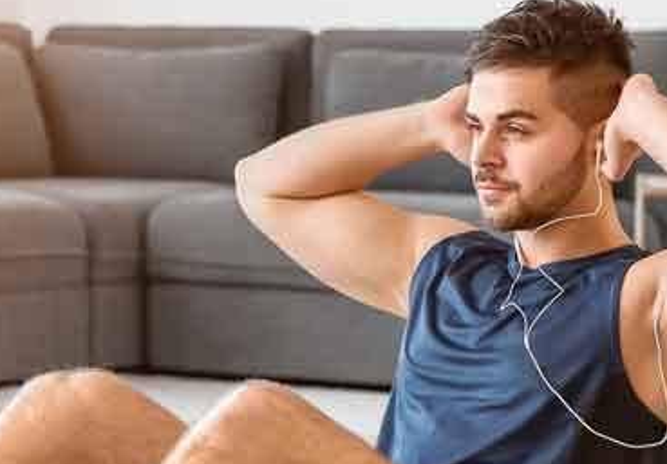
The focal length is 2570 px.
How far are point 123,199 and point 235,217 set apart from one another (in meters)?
0.35

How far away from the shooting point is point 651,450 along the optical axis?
2663 millimetres

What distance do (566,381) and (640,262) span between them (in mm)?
157

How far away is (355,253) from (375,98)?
417 centimetres

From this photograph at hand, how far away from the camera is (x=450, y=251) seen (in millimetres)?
2888

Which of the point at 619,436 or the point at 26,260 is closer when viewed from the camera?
the point at 619,436

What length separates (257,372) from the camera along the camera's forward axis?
6.76 metres

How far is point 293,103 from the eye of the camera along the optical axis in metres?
7.47

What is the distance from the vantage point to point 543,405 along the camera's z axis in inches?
105

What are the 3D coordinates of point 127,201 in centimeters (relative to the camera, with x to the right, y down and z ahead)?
(-55, -8, 690)

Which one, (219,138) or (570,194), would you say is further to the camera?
(219,138)

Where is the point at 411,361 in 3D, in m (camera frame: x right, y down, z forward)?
(0.08, 0.14, 2.80)

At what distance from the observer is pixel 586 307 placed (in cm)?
268

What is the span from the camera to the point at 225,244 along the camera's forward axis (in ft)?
22.2

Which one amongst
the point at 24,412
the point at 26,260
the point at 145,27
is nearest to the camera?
the point at 24,412

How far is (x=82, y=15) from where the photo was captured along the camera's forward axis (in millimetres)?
8177

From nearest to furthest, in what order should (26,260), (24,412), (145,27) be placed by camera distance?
(24,412)
(26,260)
(145,27)

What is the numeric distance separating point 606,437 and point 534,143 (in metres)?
0.32

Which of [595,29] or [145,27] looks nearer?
[595,29]

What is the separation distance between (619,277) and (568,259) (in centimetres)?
8

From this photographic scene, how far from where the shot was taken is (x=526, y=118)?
2707 millimetres

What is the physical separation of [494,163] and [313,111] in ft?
15.6

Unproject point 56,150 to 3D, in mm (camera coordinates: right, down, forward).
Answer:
(-826, -243, 7657)
